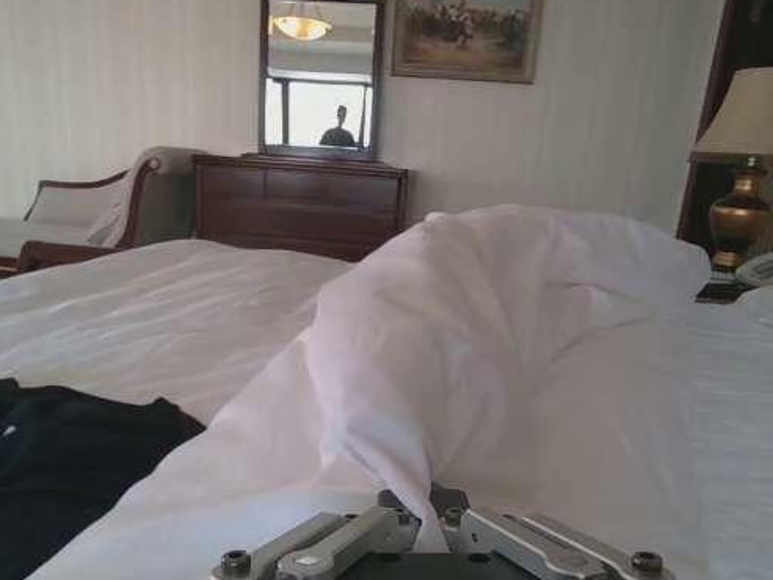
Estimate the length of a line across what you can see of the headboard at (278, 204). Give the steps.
Physical size ≈ 110.0 cm
Edge pixels: (196, 199), (403, 214)
Size in the image = sqrt((403 - 196)^2 + (214 - 199)^2) = 208 px
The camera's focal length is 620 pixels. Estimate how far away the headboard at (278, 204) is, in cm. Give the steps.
Distance = focal length * physical size / size in the image = 620 * 110.0 / 208 = 327.9 cm
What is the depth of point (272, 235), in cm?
326.6
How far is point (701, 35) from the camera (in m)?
3.191
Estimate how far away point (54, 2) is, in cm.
346.0
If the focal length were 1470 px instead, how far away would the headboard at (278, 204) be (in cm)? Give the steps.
Distance = focal length * physical size / size in the image = 1470 * 110.0 / 208 = 777.4 cm
